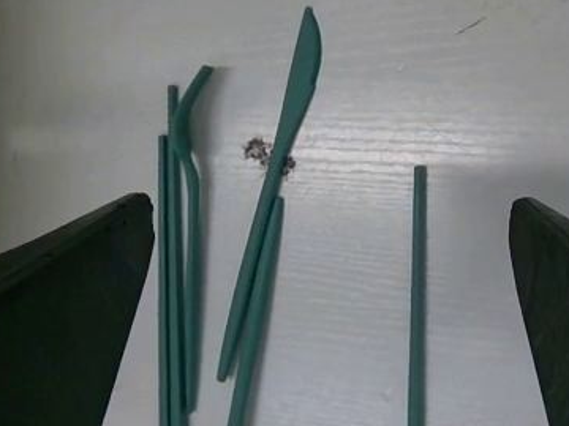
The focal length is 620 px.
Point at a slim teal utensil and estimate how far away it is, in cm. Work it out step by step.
Location: (304, 68)
Opposite edges: (226, 377), (316, 22)
Apparent size = √((316 - 226)² + (377 - 22)²) = 366 px
True size ≈ 18.1 cm
Depth = focal length × true size / apparent size = 620 × 18.1 / 366 = 30.7 cm
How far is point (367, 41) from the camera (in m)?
0.285
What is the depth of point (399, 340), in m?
0.277
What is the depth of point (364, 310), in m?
0.284
